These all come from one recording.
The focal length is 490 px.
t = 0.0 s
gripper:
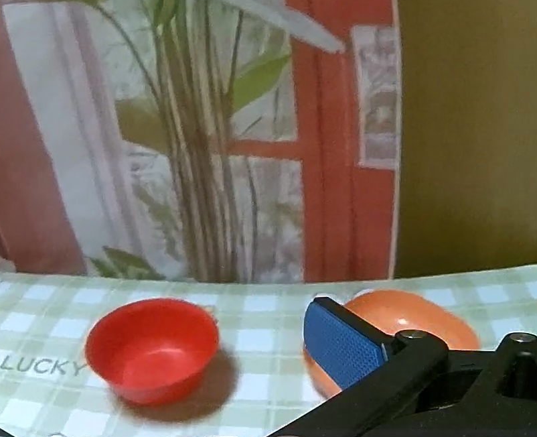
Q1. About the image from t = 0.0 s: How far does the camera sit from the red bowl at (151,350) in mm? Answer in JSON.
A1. {"estimate_mm": 465}

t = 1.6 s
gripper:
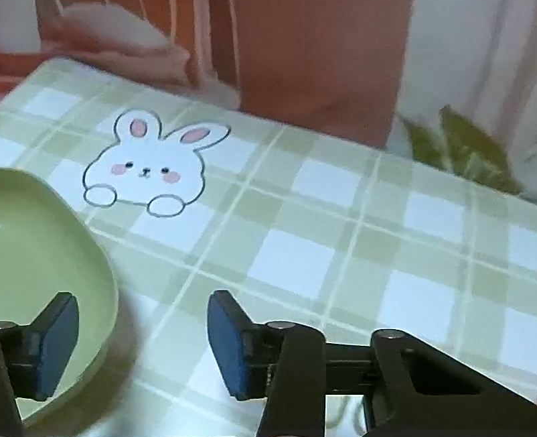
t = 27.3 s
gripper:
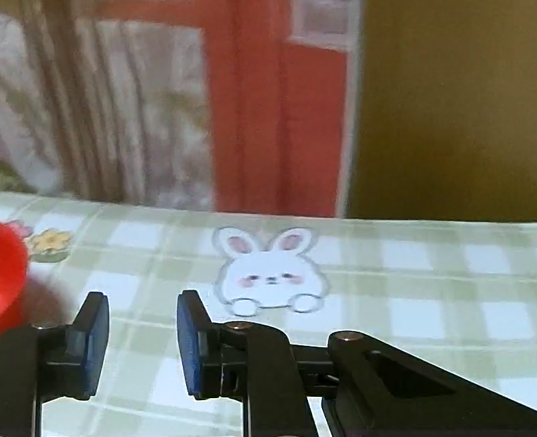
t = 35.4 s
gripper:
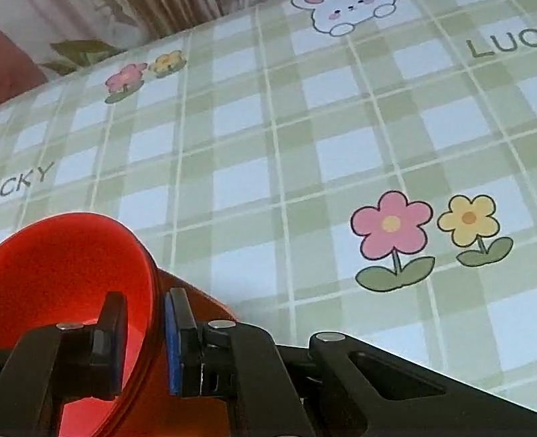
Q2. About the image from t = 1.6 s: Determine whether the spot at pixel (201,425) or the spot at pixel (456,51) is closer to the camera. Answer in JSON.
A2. {"estimate": "spot at pixel (201,425)"}

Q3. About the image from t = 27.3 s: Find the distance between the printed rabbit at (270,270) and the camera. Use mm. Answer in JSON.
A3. {"estimate_mm": 340}

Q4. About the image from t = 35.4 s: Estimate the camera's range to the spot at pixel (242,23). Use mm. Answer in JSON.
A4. {"estimate_mm": 417}

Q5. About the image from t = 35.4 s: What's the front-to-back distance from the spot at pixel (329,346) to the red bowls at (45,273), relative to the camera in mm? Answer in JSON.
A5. {"estimate_mm": 101}

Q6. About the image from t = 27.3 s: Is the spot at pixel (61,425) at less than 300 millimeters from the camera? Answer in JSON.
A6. {"estimate": true}

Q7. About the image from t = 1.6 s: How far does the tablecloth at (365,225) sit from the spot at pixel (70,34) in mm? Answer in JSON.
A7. {"estimate_mm": 259}

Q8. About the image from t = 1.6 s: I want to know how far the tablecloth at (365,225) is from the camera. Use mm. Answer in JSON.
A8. {"estimate_mm": 270}

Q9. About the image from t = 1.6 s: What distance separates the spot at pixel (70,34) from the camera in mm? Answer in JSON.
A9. {"estimate_mm": 344}

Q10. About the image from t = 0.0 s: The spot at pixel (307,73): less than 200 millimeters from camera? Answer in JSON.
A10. {"estimate": false}

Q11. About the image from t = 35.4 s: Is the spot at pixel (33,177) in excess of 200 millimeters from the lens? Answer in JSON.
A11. {"estimate": true}

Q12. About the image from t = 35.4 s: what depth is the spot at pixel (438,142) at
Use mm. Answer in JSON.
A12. {"estimate_mm": 269}

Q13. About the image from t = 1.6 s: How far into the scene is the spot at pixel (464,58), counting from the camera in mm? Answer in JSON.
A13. {"estimate_mm": 278}

